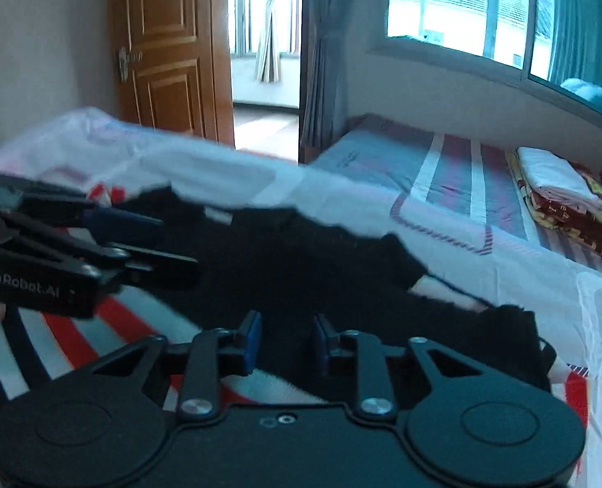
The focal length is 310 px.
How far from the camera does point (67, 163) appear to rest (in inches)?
15.03

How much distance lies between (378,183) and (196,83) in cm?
154.2

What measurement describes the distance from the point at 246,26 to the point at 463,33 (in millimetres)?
2674

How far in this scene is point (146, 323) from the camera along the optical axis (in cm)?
17.7

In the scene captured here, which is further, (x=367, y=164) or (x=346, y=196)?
(x=367, y=164)

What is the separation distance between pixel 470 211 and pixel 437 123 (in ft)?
2.781

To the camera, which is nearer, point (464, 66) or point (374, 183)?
point (374, 183)

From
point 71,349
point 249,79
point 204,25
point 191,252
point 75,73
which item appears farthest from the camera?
point 249,79

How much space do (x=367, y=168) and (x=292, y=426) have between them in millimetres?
1013

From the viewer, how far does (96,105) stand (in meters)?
1.311

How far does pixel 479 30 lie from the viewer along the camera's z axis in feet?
3.778

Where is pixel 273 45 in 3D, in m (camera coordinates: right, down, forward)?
(-0.289, -2.249, 2.898)

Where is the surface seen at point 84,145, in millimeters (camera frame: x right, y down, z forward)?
(-392, -183, 430)

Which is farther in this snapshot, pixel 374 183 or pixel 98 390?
pixel 374 183

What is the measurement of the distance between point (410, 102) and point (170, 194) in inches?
61.58

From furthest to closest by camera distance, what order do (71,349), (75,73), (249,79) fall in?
(249,79), (75,73), (71,349)

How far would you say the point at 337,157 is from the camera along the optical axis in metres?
1.056

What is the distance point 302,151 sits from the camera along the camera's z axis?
1.783 meters

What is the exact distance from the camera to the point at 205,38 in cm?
164.2

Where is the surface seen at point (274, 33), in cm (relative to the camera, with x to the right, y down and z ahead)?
(-27.5, -236.3, 280.4)

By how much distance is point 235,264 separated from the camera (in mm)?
214

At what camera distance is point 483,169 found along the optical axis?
3.688ft

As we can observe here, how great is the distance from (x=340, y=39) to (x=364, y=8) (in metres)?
0.239
